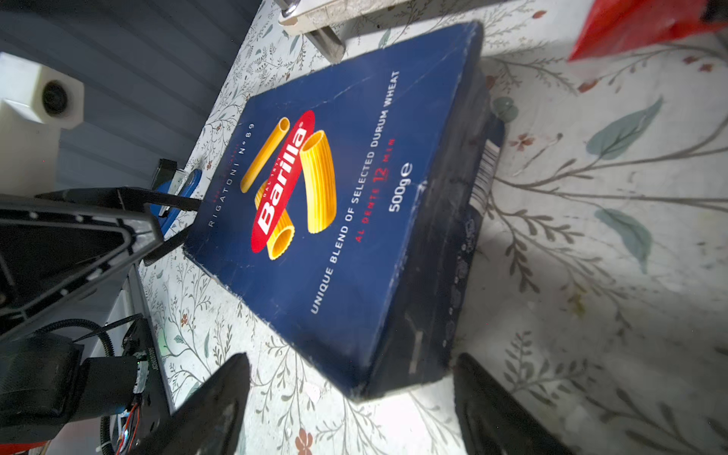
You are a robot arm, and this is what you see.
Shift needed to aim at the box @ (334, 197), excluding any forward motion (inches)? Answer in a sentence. The in-plane displacement between the gripper axis and the box @ (334, 197) amounts to 0.2 in left and 1.7 in up.
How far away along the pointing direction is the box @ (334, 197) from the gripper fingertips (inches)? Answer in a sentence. Projected onto the approach axis, the distance from the fingertips to the box @ (334, 197) comes to 2.0 in.
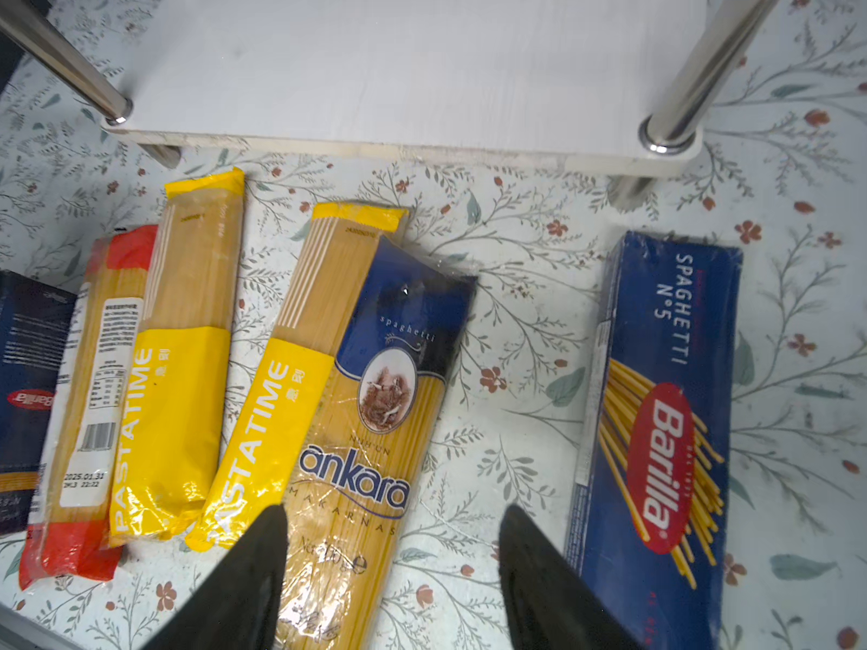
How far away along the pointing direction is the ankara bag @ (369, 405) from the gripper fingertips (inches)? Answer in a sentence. Projected onto the approach axis, the distance from the fingertips to the ankara bag @ (369, 405) comes to 5.4 in.
